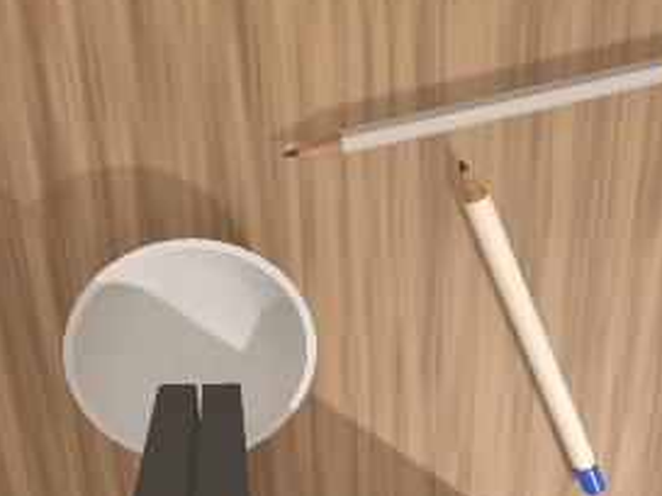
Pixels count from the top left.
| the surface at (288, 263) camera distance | 9in |
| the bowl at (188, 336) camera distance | 9in |
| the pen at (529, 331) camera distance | 10in |
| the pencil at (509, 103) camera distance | 9in |
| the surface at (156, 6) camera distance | 8in |
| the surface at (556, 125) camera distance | 9in |
